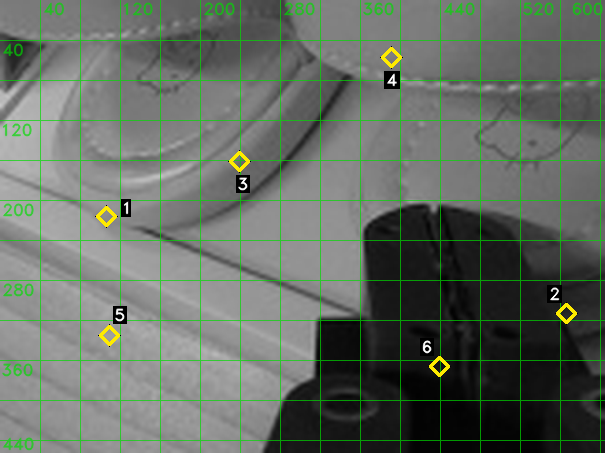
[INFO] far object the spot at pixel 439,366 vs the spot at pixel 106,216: the spot at pixel 106,216
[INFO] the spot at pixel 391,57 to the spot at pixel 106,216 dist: 7.3 centimeters
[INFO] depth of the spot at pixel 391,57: 10.1 centimeters
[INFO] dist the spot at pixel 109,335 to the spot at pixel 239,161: 4.5 centimeters
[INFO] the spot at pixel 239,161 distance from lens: 14.4 centimeters
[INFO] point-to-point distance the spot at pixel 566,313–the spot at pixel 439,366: 3.7 centimeters
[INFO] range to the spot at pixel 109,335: 15.9 centimeters
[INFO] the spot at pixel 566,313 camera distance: 10.6 centimeters
